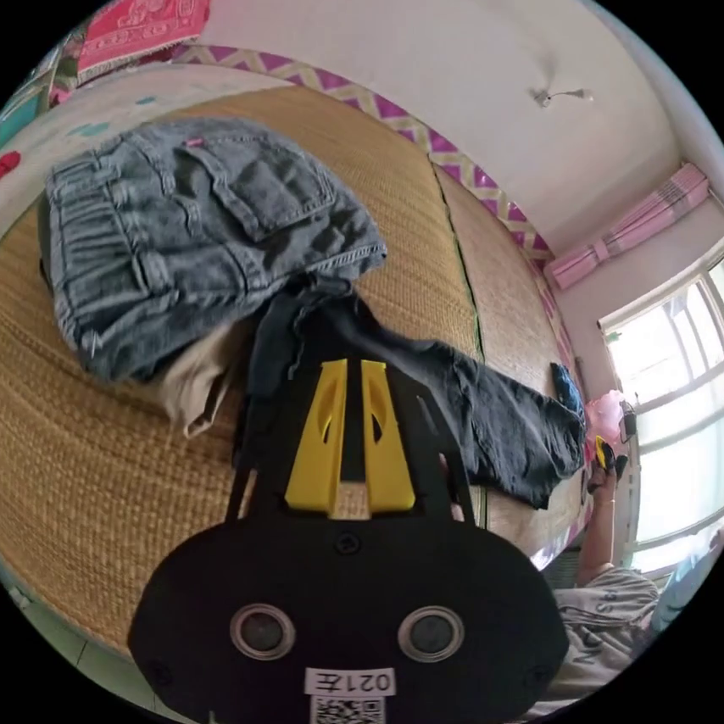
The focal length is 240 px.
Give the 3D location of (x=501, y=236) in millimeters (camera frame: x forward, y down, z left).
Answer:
(1420, -904, -1016)

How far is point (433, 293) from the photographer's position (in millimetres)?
534

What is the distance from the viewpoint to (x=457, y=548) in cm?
4.5

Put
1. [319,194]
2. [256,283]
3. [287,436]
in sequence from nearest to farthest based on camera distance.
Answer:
[287,436], [256,283], [319,194]

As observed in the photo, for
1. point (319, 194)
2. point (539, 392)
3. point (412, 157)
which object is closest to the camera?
point (319, 194)

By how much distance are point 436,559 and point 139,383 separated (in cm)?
25.4

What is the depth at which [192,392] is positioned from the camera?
0.626ft

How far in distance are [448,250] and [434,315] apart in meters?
0.350

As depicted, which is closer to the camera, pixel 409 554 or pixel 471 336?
pixel 409 554

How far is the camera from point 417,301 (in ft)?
1.605

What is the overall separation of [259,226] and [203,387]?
0.176m

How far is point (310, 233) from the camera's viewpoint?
0.854ft

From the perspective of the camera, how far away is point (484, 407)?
1.592 feet

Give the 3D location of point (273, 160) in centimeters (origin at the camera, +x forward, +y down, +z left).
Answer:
(25.3, -28.8, 12.4)

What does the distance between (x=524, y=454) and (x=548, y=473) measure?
18.9 centimetres

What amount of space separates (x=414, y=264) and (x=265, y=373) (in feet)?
1.467

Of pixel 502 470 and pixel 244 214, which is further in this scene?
pixel 502 470

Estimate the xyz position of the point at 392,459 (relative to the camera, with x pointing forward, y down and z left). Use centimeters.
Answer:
(7.4, 3.2, -1.0)

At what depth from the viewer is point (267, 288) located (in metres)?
0.189

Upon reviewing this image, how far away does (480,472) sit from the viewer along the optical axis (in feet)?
1.336

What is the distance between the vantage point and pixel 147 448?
0.178m

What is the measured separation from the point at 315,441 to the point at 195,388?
0.184 m

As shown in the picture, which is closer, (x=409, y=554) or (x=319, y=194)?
(x=409, y=554)
